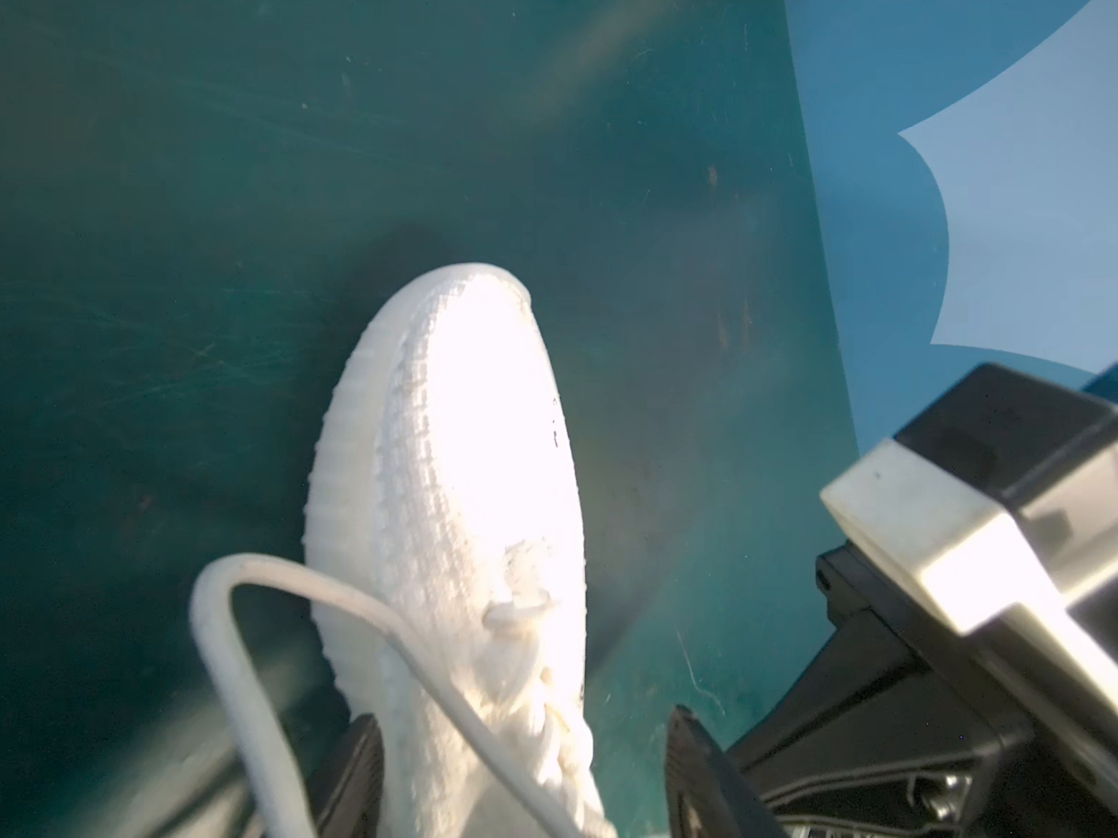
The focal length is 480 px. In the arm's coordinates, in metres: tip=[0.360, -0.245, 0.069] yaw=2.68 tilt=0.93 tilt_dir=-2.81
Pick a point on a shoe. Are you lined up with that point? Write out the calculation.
Shoe: pixel (463, 500)
Where the gripper would land if it went straight down: (448, 689)
Gap right in the image ≈ 0.003 m
Gap up in the image ≈ 0.041 m
Image right, in the arm's axes = (cos(yaw), sin(yaw)) = (cos(2.68), sin(2.68)) = (-0.895, 0.445)
Image up, in the arm's axes = (-sin(yaw), cos(yaw)) = (-0.445, -0.895)
Move = gap right × image right + gap up × image up = 0.003 × (-0.895, 0.445) + 0.041 × (-0.445, -0.895) = (-0.021, -0.035) m
Goal = tip + move = (0.360, -0.245) + (-0.021, -0.035) = (0.339, -0.280) m
Length of the move = √((-0.021)² + (-0.035)²) = 0.041 m
Lined up (within 0.02 m)? 0.041 ≥ 0.02, so no
